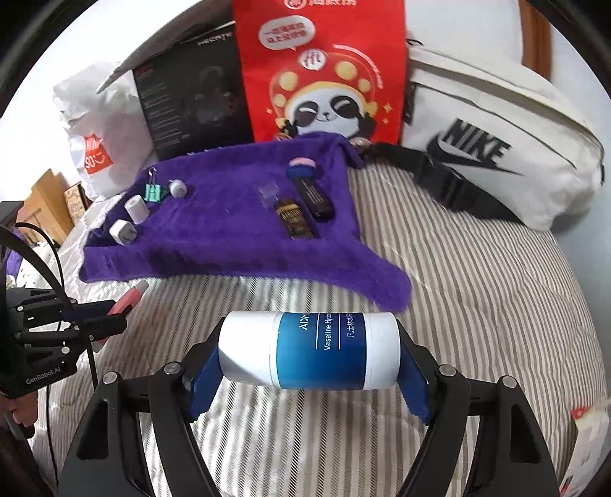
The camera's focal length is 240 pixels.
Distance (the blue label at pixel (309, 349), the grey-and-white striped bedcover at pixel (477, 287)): 17.4 cm
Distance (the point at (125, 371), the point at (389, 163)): 41.3 cm
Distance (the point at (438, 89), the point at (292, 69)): 19.8 cm
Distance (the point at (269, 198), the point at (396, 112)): 22.7 cm
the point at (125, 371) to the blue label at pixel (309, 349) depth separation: 5.4 cm
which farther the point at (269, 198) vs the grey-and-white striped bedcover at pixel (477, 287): the point at (269, 198)
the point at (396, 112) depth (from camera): 27.7 cm
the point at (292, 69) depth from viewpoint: 24.2 cm
